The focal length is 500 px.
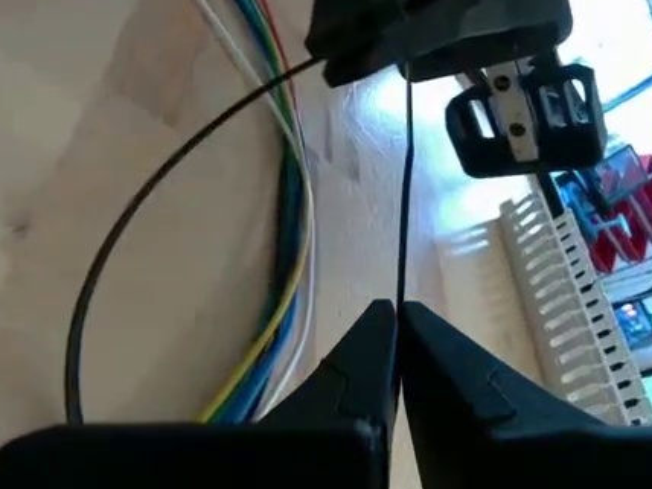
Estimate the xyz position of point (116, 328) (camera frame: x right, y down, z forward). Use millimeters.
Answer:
(-53, 21, 127)

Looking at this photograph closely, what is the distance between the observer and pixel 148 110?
0.556 ft

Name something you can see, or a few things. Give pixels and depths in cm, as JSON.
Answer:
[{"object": "ziptie", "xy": [402, 192], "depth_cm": 30.5}]

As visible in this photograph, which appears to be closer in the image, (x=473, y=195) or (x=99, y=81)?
(x=99, y=81)

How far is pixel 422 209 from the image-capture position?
0.317 meters

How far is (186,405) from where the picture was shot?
0.435 feet

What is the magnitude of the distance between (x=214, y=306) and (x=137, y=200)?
39 mm

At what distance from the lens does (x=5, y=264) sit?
11.4 cm

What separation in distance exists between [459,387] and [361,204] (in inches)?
7.70

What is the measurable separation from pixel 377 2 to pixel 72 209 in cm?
9.2

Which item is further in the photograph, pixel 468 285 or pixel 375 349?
pixel 468 285

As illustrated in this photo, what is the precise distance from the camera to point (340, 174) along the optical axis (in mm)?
254

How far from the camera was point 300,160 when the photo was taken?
0.219 m

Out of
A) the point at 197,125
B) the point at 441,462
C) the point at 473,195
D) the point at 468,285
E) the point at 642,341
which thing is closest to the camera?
the point at 441,462

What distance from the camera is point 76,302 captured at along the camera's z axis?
0.403 feet

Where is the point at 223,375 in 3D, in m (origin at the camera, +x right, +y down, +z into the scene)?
(-0.030, 0.038, 0.145)

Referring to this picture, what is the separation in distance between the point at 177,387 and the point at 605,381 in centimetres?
30.1

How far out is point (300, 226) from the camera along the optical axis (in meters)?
0.206
